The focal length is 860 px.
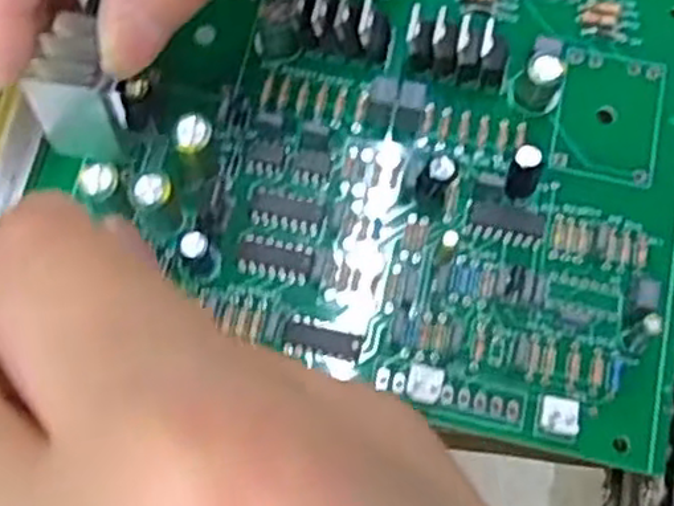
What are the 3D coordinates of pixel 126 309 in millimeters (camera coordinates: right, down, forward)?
(-23, 6, 91)

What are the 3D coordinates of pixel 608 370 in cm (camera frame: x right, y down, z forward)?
(6.4, 2.8, 20.9)

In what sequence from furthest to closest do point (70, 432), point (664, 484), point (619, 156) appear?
point (619, 156) > point (664, 484) > point (70, 432)

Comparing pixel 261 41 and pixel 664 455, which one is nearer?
pixel 664 455

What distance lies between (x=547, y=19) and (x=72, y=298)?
0.184 metres

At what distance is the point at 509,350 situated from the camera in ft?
0.686

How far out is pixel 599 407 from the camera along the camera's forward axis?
20.6 centimetres

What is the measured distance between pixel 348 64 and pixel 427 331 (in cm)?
7.5

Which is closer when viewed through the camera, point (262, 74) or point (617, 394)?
point (617, 394)

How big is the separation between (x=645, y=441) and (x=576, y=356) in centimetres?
2.5

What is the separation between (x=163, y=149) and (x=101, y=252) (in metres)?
0.125

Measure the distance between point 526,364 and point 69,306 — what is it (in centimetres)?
14.0

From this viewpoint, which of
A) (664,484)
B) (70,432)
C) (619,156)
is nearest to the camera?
(70,432)

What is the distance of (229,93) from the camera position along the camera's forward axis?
22.8cm

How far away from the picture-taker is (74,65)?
0.191 m

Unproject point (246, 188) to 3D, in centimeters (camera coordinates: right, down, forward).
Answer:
(-2.3, -1.6, 21.9)

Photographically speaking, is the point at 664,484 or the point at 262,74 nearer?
the point at 664,484

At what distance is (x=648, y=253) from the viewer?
0.714 feet

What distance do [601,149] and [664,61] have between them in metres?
0.031

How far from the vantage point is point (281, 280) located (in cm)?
21.3

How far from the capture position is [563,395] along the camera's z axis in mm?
206

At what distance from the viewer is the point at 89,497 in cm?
7.5

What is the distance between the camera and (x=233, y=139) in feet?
0.731
